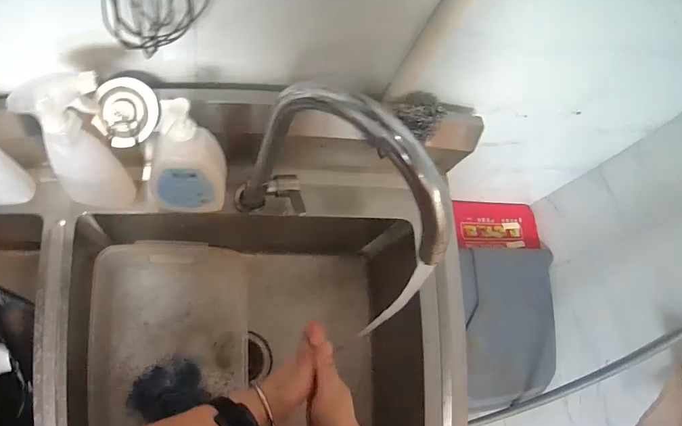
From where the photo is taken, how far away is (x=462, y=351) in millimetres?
586

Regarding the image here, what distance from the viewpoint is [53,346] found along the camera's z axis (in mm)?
428

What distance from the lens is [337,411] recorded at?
0.40 m

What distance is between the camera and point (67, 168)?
424 millimetres

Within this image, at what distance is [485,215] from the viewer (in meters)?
1.04

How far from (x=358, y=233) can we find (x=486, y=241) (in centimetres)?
39.4

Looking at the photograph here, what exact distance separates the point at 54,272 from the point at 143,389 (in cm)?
28.2

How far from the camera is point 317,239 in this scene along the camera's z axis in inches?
29.68

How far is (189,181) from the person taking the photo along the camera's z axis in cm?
45.7

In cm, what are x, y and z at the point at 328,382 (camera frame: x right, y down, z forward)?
(-0.9, 17.5, 40.8)

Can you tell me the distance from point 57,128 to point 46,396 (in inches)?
13.75

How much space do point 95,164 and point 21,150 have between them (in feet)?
0.53

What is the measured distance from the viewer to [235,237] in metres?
0.70

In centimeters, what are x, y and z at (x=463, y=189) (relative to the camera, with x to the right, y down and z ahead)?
(28.6, -5.6, 93.9)

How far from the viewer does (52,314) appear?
0.44 meters

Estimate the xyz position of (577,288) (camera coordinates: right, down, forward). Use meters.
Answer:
(0.587, 0.168, 0.890)

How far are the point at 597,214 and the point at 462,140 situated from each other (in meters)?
0.53
